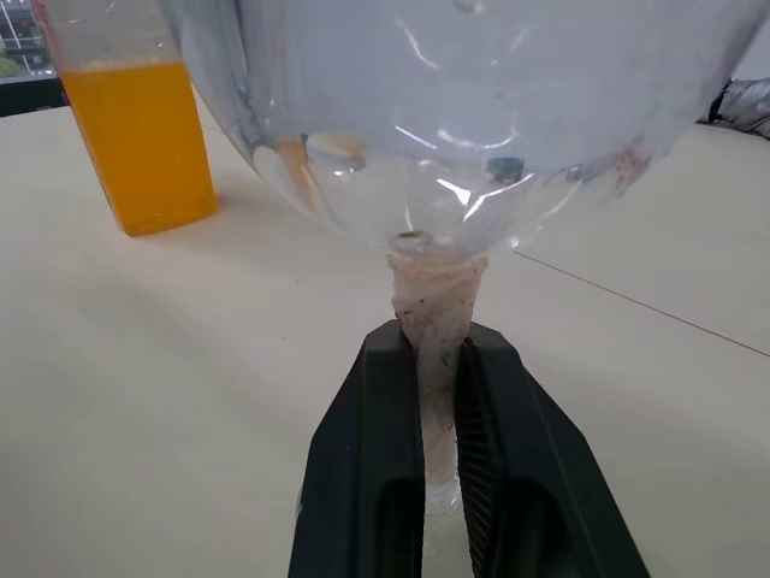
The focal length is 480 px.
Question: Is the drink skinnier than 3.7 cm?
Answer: no

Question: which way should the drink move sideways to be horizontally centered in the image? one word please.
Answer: right

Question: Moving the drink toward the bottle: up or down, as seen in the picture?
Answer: up

